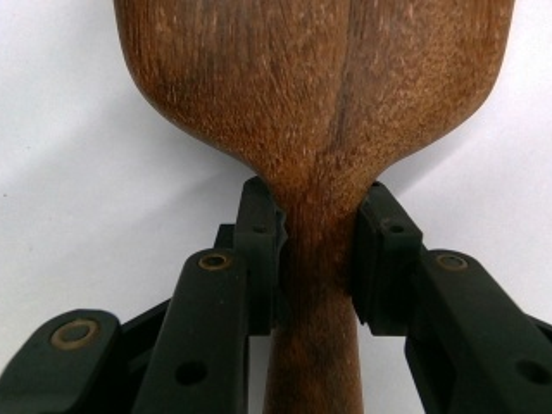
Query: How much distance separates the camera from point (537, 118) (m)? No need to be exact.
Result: 0.11
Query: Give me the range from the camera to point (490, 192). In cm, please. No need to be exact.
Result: 11
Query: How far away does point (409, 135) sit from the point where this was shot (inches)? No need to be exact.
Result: 3
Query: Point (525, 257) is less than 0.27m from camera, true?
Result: yes
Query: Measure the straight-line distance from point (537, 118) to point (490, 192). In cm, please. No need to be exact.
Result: 3
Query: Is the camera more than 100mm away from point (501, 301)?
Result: no
